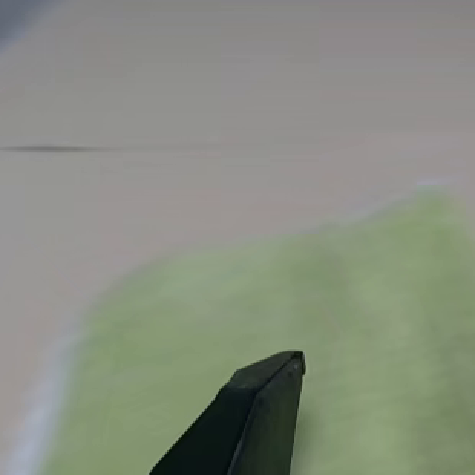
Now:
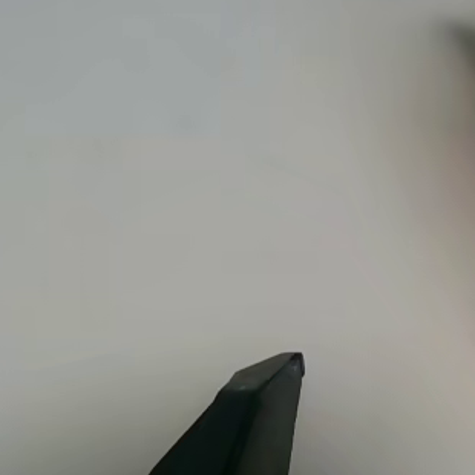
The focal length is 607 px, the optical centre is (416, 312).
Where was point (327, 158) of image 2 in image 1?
out of view
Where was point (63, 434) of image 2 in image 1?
out of view
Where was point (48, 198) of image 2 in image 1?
out of view
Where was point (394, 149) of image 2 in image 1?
out of view
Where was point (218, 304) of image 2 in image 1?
out of view
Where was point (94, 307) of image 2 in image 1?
out of view
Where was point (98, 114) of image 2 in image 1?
out of view
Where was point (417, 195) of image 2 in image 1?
out of view
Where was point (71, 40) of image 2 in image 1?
out of view
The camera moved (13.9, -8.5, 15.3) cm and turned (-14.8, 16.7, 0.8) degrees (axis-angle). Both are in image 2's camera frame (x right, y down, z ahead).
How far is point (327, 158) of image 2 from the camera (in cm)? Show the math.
In image 1: out of view, so can't triangulate
Depth by eye ~ 20.0 cm
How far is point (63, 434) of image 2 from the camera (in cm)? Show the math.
In image 1: out of view, so can't triangulate
Depth by eye ~ 12.4 cm
